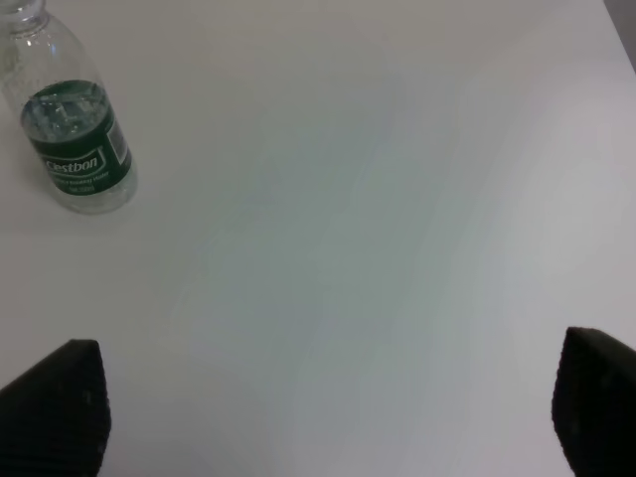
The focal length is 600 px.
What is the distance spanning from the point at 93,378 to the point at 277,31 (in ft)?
1.659

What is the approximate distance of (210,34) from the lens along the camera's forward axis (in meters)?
0.561

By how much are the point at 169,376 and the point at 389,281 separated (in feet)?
0.499

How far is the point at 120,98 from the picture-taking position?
502 mm

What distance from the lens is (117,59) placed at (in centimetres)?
53.3

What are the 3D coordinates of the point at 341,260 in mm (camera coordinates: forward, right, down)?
(414, 14, 15)

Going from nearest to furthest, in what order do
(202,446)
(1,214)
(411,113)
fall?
1. (202,446)
2. (1,214)
3. (411,113)

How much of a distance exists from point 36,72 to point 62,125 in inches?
1.30

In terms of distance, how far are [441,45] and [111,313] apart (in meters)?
0.380

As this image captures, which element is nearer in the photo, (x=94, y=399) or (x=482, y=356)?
(x=94, y=399)

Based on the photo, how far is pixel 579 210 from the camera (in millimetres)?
452

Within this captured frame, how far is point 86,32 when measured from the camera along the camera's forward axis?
0.555 meters

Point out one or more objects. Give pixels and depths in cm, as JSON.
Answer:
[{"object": "bottle", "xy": [75, 139], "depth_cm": 36.0}]

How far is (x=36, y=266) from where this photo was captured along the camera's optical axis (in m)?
0.400

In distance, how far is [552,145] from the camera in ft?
1.614

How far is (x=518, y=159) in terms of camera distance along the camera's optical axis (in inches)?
18.93

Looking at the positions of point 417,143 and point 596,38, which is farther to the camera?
point 596,38

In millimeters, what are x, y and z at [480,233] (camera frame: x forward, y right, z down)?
(435, 115, -4)
